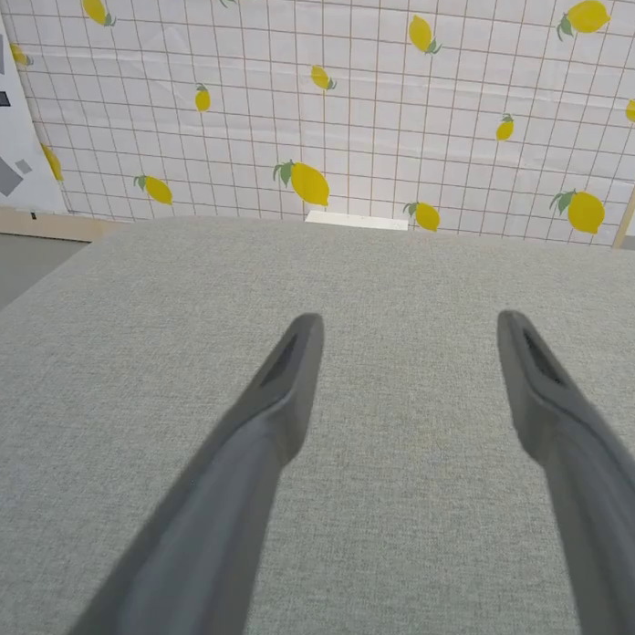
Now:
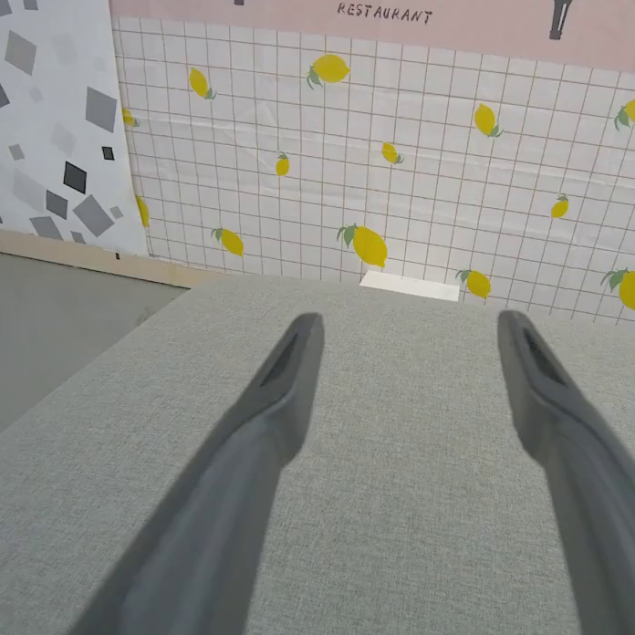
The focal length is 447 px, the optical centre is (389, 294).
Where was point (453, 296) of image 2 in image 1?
[402, 231]
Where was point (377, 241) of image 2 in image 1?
[317, 178]
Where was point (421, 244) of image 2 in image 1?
[365, 178]
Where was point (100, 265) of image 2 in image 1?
[16, 227]
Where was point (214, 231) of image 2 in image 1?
[137, 179]
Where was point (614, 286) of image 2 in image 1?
[563, 208]
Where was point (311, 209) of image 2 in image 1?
[241, 147]
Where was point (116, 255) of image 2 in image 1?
[31, 214]
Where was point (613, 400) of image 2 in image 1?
[559, 315]
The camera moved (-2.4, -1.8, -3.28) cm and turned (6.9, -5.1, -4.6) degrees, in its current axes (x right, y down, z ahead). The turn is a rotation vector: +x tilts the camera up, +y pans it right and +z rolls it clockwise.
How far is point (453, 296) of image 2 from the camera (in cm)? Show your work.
Match in image 1: (402, 231)
Lens distortion: small
With the camera's turn undone = (402, 231) rotated by (-6.9, 5.1, 4.6) degrees = (445, 288)
Disparity in x = 445 - 453 = -8 px, too small to triangulate
Depth: about 97.6 cm
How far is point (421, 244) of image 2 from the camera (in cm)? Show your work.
Match in image 1: (365, 178)
Lens distortion: small
With the camera's turn undone = (365, 178) rotated by (-6.9, 5.1, 4.6) degrees = (412, 234)
Disparity in y = 234 - 244 = -10 px
Pixels from centre = 234 - 294 = -60 px
Depth = (focal length * move down - pixels from centre * move ahead) / disparity = (447 * (-1.8) - (-60) * (-3.28)) / (-10) = (-804.6 - 196.8) / (-10) = -1001.4 / (-10) = 100.1 cm
